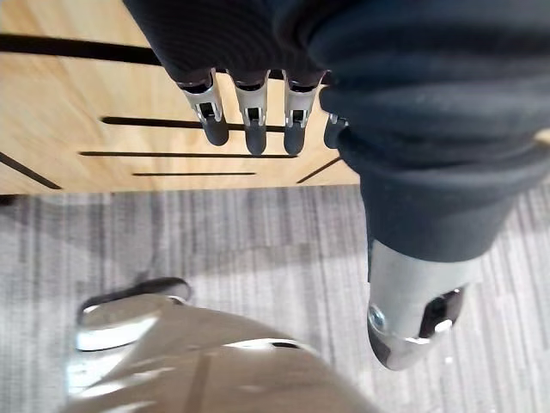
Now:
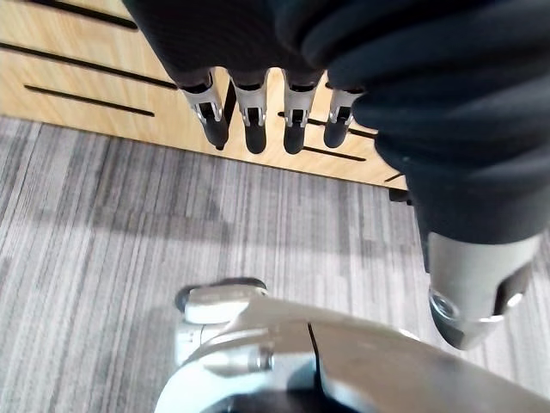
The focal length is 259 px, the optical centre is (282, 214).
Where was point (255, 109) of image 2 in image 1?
on the gripper
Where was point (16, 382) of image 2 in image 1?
out of view
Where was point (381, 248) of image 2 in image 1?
hidden
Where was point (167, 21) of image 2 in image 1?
on the gripper
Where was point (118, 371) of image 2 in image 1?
out of view
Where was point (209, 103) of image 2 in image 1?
on the gripper
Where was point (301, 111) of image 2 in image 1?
on the gripper
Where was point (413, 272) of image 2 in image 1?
hidden
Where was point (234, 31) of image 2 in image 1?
on the gripper
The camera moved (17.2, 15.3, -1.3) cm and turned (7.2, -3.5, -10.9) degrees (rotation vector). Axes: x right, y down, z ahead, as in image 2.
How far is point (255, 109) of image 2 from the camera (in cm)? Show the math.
Match in image 1: it moves with the camera, so can't triangulate
Depth by eye ≈ 14.2 cm
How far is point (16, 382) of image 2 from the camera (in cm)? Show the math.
Match in image 1: out of view, so can't triangulate
Depth by eye ≈ 40.2 cm
